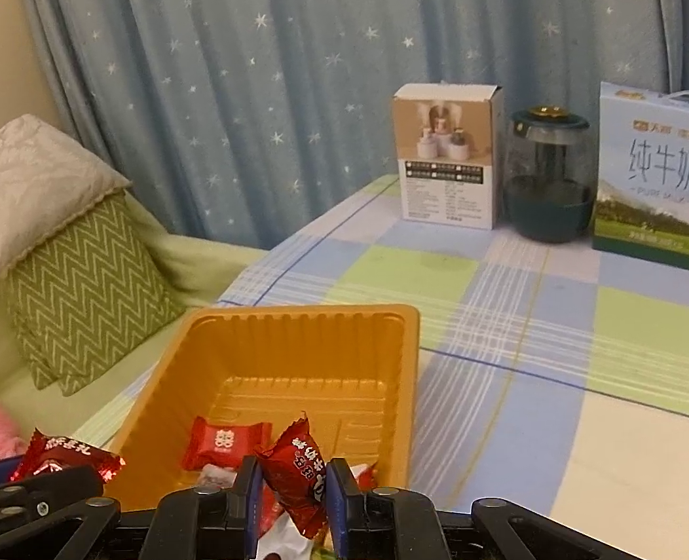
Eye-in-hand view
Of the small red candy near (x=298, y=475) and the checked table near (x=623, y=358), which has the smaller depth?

The small red candy.

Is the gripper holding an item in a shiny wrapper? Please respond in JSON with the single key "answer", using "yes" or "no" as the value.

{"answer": "yes"}

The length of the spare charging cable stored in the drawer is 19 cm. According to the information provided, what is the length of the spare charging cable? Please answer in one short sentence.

The spare charging cable is 19 cm long.

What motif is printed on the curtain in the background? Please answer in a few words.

White stars

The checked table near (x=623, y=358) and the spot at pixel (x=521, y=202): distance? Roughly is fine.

26 centimetres.

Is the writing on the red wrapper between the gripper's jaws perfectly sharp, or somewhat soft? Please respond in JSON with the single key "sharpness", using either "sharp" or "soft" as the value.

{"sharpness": "soft"}

